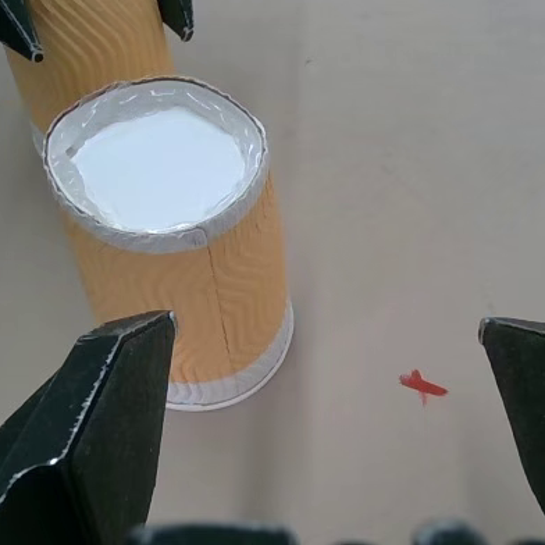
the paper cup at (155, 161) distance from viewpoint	14.1 centimeters
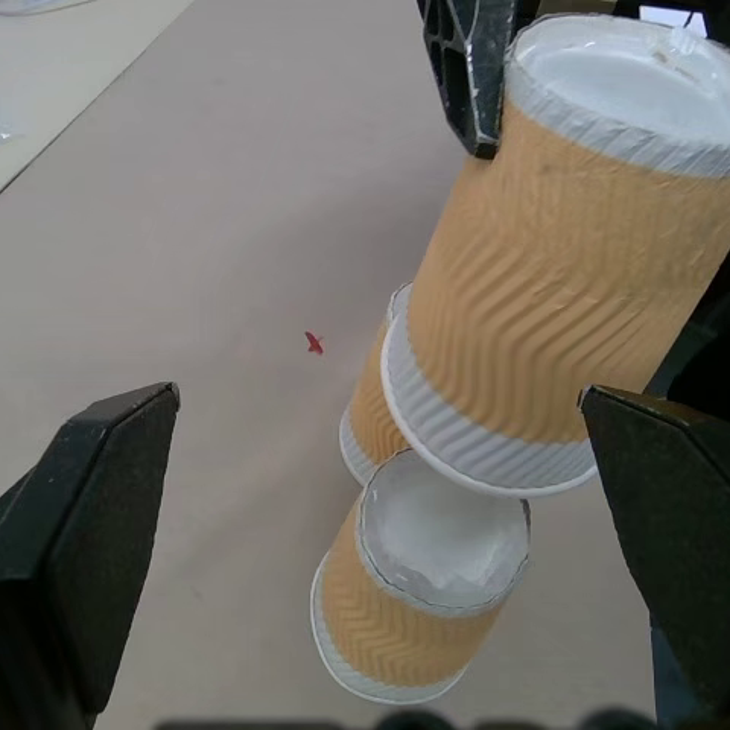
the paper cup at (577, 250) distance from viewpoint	10.3 centimeters
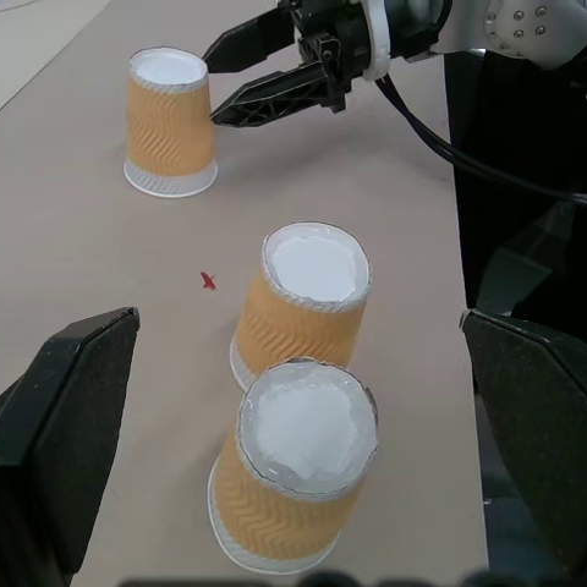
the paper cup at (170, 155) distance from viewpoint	33.2 centimeters
